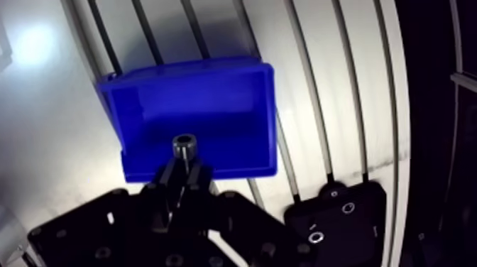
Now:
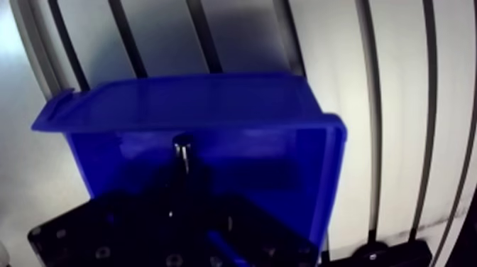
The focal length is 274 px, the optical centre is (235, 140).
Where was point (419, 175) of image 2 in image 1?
[355, 122]
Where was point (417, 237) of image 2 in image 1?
[369, 179]
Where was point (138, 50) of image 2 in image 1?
[157, 48]
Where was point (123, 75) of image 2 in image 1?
[146, 64]
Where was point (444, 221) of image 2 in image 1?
[390, 164]
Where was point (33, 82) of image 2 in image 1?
[79, 71]
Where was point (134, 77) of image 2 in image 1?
[154, 64]
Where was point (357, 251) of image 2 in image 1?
[321, 190]
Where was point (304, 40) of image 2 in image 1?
[257, 35]
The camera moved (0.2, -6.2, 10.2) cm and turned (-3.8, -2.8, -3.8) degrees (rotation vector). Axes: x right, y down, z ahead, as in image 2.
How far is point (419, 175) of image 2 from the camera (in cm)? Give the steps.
Same point in image 1: (355, 122)
Lens distortion: too large to triangulate
Estimated depth: about 19.3 cm
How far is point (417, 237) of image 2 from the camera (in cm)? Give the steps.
Same point in image 1: (369, 179)
Lens distortion: too large to triangulate
Estimated depth: about 23.3 cm
